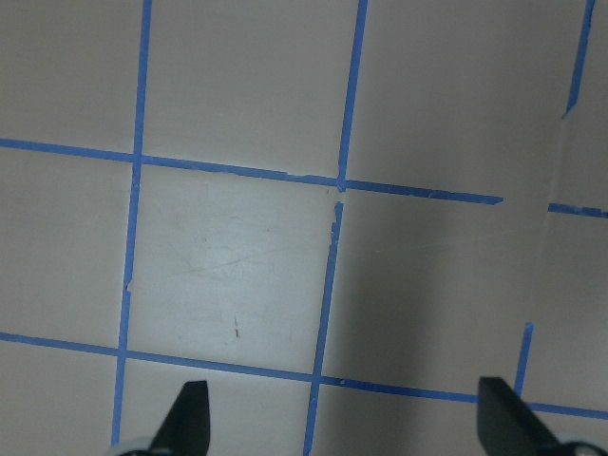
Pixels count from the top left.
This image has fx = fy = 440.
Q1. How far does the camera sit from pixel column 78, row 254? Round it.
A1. Roughly 53 cm.

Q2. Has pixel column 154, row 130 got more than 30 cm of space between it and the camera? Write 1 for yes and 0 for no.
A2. 1

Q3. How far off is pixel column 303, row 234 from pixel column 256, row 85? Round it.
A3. Roughly 18 cm.

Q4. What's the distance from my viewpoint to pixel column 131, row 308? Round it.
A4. Roughly 53 cm.

